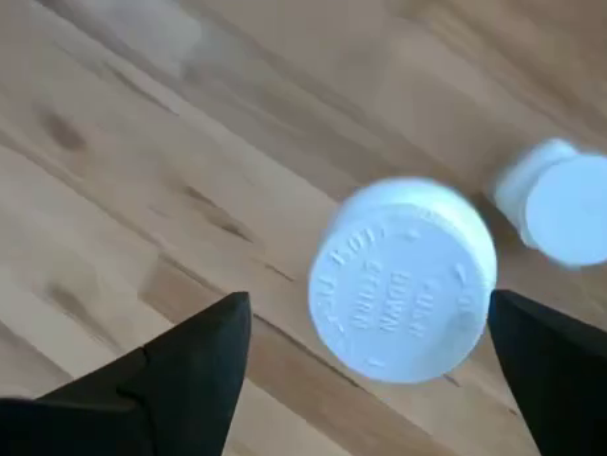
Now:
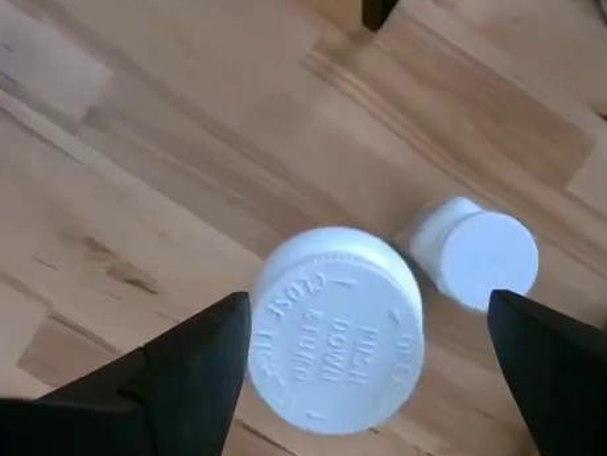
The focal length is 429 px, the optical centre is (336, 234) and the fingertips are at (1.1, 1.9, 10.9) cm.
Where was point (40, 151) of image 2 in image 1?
[148, 108]
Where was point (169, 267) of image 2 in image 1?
[260, 215]
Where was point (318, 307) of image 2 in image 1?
[378, 258]
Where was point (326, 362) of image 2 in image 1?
[385, 313]
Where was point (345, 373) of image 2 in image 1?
[403, 325]
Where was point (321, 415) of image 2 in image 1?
[380, 363]
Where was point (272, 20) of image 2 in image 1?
out of view
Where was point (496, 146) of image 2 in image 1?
out of view
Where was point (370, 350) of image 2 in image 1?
[429, 304]
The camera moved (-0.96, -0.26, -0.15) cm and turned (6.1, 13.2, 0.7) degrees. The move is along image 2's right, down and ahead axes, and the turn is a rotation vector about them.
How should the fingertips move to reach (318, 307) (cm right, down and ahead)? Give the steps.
Same point in image 1: (378, 258)
Lens distortion: small
Without the rotation = (378, 258) rotated by (-6.1, -13.2, -0.7) degrees = (279, 305)
Disparity in x = 279 - 318 = -39 px
Pixels from centre = 279 - 336 = -57 px
Depth = (focal length × move right - pixels from centre × move ahead) / disparity = (429 × (-0.96) - (-57) × (-0.15)) / (-39) = (-411.84 - 8.55) / (-39) = -420.39 / (-39) = 10.8 cm
Right of the camera = (x - centre x) × depth / focal length = (318 - 336) × 10.8 / 429 = -0.5 cm
Down from the camera = (y - centre y) × depth / focal length = (307 - 234) × 10.8 / 429 = 1.8 cm
Offset = (right, down, depth) - fingertips = (-0.5, 1.8, 10.8) - (1.1, 1.9, 10.9) = (-1.6, -0.1, -0.1) cm
Between the fingers? yes
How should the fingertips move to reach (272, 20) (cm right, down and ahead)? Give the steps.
Same point in image 1: out of view, so can't triangulate
Depth by eye ≈ 23.7 cm
Right of the camera = (x - centre x) × depth / focal length = (272 - 336) × 23.7 / 429 = -3.5 cm
Down from the camera = (y - centre y) × depth / focal length = (20 - 234) × 23.7 / 429 = -11.8 cm
Offset = (right, down, depth) - fingertips = (-3.5, -11.8, 23.7) - (1.1, 1.9, 10.9) = (-4.6, -13.7, 12.8) cm
Between the fingers? no
